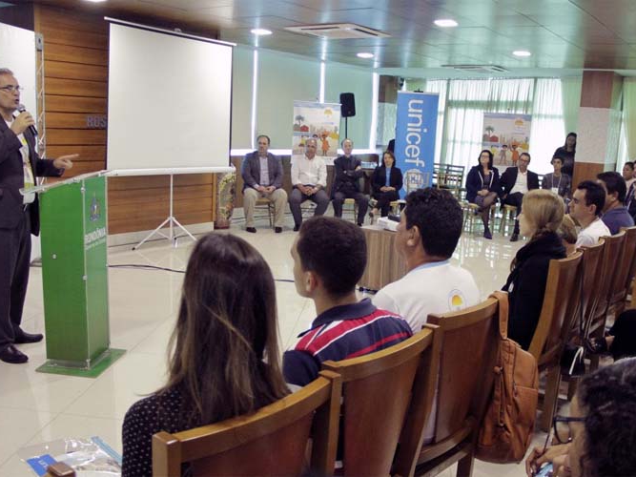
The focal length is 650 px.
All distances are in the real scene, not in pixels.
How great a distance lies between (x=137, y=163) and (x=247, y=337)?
20.4 ft

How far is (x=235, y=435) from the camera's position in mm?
1103

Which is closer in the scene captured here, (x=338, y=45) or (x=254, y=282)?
(x=254, y=282)

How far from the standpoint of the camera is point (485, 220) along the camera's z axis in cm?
933

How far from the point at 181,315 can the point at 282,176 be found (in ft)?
29.0

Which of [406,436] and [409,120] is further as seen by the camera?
[409,120]

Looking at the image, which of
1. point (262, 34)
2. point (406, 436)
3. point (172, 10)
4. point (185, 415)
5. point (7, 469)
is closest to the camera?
point (185, 415)

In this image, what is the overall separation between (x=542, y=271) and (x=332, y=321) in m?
1.45

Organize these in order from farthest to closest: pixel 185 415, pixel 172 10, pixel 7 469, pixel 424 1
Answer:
pixel 172 10 > pixel 424 1 > pixel 7 469 > pixel 185 415

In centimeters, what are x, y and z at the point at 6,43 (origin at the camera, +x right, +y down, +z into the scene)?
(-261, -164, 553)

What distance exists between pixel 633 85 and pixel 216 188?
25.9ft

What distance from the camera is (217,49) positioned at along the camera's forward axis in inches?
306

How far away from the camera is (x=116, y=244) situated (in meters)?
7.31

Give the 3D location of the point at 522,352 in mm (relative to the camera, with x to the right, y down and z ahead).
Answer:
(639, 357, 1994)

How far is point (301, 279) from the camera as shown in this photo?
1.78 meters

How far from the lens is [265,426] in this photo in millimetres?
1155

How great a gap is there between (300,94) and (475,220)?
3.79 metres

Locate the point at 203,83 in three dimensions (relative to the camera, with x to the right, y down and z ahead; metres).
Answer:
(-1.35, -1.83, 7.68)

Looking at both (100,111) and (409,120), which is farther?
(409,120)

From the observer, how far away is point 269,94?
1083cm

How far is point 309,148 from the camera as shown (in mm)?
9459

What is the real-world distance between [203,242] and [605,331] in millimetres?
3346

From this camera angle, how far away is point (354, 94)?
12.8m
